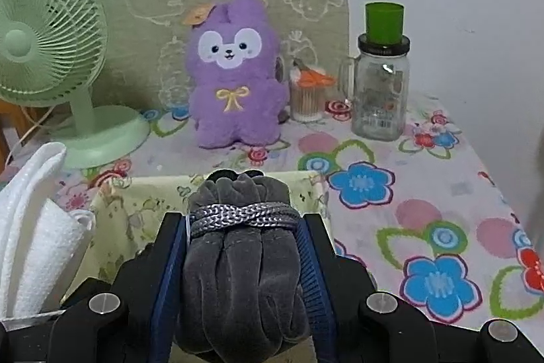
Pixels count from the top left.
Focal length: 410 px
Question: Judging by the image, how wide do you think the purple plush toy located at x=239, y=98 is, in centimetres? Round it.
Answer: 12

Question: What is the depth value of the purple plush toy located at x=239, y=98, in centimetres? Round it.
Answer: 55

